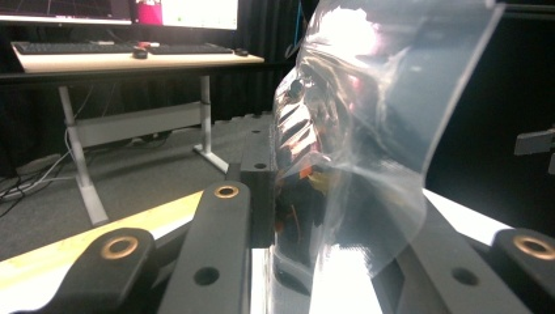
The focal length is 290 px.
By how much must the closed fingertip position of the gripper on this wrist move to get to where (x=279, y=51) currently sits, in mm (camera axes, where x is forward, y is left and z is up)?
(2555, -12, 987)

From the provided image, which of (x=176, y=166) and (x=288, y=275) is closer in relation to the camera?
(x=288, y=275)

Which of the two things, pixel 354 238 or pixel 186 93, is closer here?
pixel 354 238

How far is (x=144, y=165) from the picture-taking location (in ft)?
6.164

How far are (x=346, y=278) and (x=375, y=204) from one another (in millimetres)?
23

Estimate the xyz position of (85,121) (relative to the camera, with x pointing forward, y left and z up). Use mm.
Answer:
(1502, 1022, 193)

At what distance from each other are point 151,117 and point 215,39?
0.662 meters

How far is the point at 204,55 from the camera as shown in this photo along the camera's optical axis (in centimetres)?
142.2

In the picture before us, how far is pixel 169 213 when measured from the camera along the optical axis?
468 mm

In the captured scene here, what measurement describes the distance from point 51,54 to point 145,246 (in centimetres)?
141.3

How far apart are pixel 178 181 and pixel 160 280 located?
1788mm

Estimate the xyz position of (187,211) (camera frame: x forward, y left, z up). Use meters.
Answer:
(0.479, 0.151, -0.091)

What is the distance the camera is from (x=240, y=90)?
2.529m

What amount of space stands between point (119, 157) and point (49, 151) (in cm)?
41.5

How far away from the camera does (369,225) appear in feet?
0.219

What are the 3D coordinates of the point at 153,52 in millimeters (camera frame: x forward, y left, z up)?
(1341, 587, 495)

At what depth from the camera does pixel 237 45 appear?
2354 millimetres

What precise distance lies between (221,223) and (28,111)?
2180 mm

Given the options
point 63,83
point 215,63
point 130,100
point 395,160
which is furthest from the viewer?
point 130,100

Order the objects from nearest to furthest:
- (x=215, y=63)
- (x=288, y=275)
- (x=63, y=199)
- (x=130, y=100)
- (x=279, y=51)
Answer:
(x=288, y=275), (x=215, y=63), (x=63, y=199), (x=130, y=100), (x=279, y=51)

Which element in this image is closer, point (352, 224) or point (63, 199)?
point (352, 224)

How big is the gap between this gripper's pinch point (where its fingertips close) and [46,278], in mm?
390

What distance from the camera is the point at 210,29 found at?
1710mm

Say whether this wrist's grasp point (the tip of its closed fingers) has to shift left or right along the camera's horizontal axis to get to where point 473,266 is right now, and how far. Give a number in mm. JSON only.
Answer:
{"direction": "right", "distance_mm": 32}

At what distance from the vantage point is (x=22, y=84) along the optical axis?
2.614 ft

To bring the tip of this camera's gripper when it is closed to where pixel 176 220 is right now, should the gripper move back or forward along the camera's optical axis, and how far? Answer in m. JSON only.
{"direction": "forward", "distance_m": 0.347}

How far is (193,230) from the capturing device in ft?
0.209
